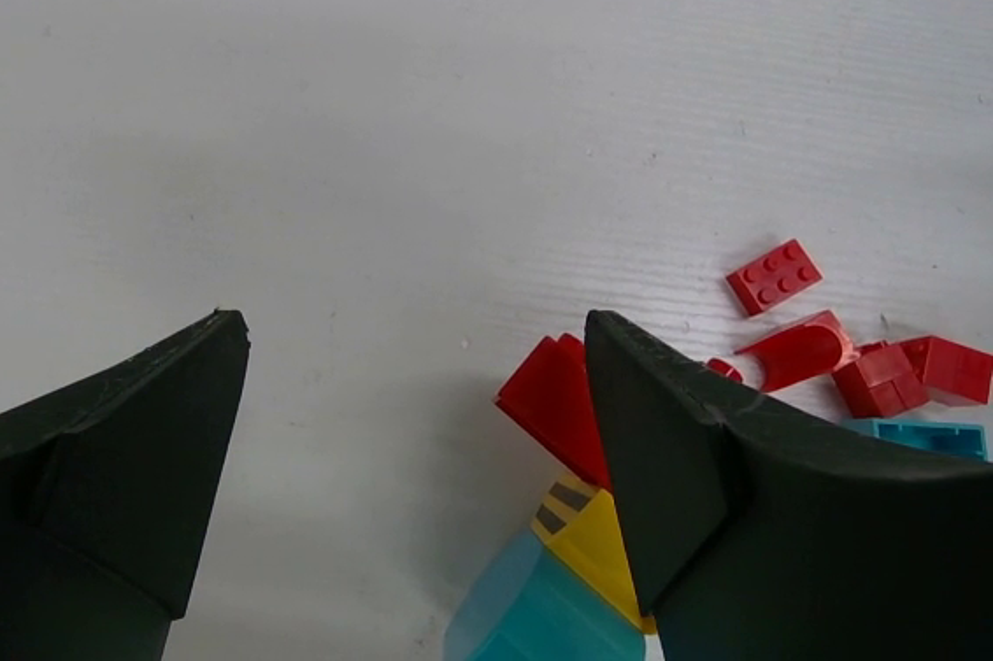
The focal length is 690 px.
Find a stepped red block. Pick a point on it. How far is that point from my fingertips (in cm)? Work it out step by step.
Where the fingertips would meet: pixel (409, 324), depth ≈ 14.9 cm
Stepped red block: pixel (955, 372), depth ≈ 20.5 cm
Forward = object depth - fingertip depth = 20.5 - 14.9 = 5.6 cm
Right of the fingertips ≈ 16.2 cm
Down from the fingertips ≈ 2.1 cm
Straight-line distance = sqrt(forward^2 + right^2 + down^2) = sqrt(5.6^2 + 16.2^2 + 2.1^2) = 17.3 cm
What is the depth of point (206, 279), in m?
0.235
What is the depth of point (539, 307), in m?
0.229
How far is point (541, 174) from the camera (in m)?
0.241
